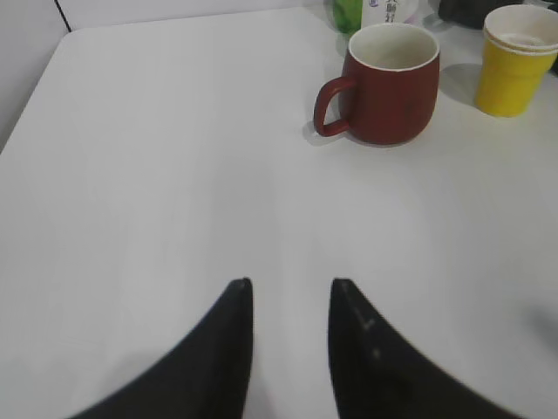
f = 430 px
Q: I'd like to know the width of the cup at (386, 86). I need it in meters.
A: 0.082
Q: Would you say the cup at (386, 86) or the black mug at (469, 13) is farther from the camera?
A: black mug
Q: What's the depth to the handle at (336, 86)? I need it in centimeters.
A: 36.0
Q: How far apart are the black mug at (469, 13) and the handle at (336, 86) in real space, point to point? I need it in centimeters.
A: 25.2
